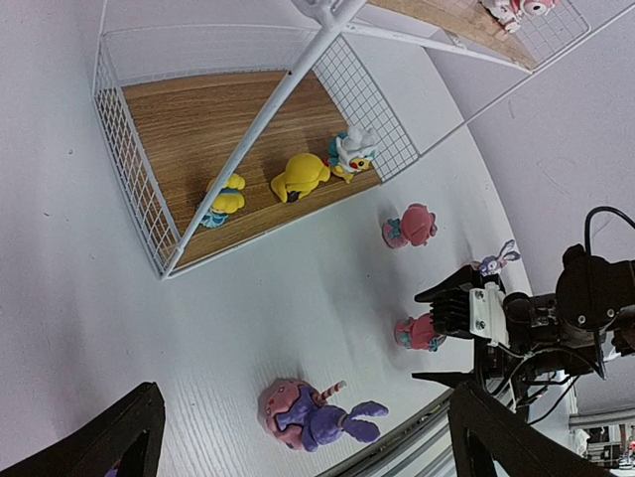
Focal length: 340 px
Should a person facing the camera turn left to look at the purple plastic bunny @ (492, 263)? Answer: yes
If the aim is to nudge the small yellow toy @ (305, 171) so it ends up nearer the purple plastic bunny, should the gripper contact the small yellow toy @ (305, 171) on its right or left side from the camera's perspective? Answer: left
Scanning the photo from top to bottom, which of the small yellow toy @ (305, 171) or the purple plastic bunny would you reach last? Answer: the purple plastic bunny
